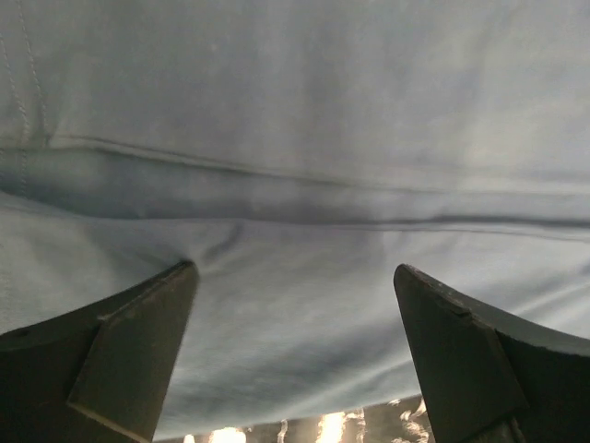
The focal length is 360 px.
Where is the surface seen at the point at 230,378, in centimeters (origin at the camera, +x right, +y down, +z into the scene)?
(-3.3, 7.5, 17.5)

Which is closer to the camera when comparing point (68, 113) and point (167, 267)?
point (68, 113)

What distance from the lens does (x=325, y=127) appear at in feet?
0.495

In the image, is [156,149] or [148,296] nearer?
[148,296]

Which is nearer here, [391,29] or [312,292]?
[391,29]

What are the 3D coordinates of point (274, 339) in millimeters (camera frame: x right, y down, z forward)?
(-11, 56, 176)

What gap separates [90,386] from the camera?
0.257ft

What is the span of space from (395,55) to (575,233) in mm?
164

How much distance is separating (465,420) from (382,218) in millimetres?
99

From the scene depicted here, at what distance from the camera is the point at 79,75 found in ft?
0.391

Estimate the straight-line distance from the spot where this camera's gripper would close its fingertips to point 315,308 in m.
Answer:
0.038

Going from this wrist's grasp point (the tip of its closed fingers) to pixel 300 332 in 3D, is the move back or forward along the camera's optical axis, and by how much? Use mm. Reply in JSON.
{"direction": "forward", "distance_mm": 30}

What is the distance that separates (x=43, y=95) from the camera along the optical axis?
0.116m

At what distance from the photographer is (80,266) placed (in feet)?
0.456

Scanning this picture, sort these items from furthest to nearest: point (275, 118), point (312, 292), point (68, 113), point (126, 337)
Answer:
point (312, 292) > point (275, 118) > point (68, 113) > point (126, 337)

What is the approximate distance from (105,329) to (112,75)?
0.087m

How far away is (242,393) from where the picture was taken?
0.180 m

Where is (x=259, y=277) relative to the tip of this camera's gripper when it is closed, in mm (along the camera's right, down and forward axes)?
(-15, 4, 14)

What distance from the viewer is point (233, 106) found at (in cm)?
13.8

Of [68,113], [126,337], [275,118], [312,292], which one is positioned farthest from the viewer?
[312,292]

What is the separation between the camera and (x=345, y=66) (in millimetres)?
146

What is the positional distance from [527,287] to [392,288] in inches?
3.85

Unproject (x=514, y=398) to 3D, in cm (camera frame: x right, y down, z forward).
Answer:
(4.1, 3.3, 6.7)

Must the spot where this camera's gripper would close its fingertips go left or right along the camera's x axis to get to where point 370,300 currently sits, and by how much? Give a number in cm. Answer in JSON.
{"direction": "right", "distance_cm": 4.0}

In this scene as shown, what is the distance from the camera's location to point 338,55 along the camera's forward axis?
14.4 cm

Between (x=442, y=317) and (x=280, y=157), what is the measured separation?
0.284 ft

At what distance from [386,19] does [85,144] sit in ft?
0.413
